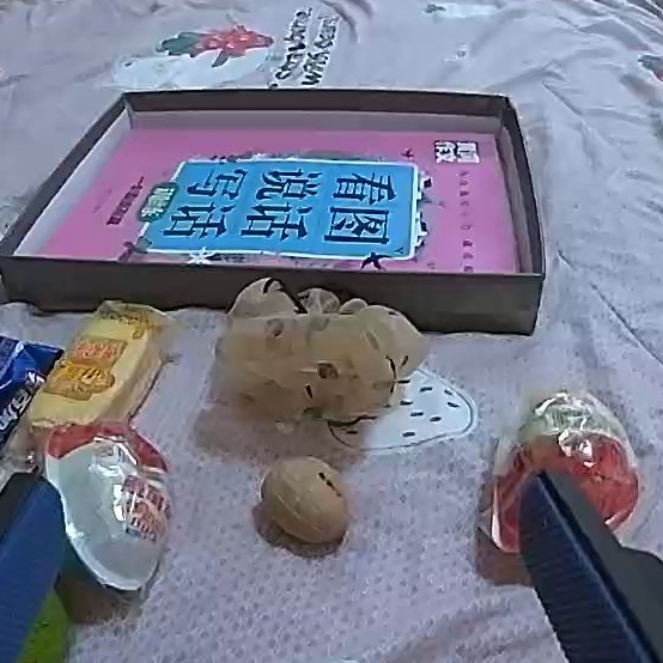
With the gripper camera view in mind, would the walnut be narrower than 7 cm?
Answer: yes
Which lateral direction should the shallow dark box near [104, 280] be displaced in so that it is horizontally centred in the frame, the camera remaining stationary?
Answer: right
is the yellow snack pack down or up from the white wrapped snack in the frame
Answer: up
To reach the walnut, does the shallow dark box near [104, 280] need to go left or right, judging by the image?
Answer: right
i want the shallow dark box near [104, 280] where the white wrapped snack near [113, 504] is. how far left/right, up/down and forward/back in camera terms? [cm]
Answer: 4.4 cm to the right / 7.4 cm down / 16.3 cm back
